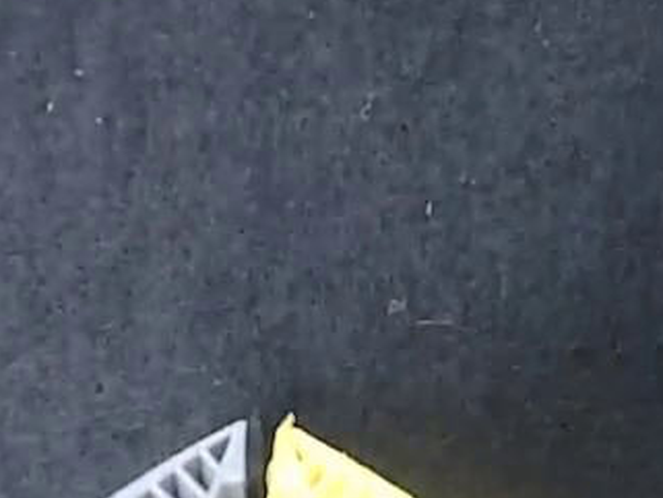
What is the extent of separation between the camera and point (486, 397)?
131 mm

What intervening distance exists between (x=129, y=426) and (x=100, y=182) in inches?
1.41

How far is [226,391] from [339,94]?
0.05m

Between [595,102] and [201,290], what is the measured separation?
0.06 m

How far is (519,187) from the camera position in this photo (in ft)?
0.44

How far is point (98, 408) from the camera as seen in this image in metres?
0.13

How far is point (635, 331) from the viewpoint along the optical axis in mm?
131

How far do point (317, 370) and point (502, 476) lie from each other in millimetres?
30

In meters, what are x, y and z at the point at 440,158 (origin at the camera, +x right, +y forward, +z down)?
(0.016, 0.135, -0.013)

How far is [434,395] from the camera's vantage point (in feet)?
0.43

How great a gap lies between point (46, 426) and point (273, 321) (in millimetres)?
36

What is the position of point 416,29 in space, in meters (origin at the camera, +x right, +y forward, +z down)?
(0.012, 0.138, -0.031)

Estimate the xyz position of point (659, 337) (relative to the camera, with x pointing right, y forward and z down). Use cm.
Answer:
(4.5, 13.1, 1.2)

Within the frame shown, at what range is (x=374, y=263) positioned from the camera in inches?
5.27

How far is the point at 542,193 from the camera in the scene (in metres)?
0.13

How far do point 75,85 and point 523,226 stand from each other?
6.9cm

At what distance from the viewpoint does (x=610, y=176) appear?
134 mm

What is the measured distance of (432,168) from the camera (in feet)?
0.44
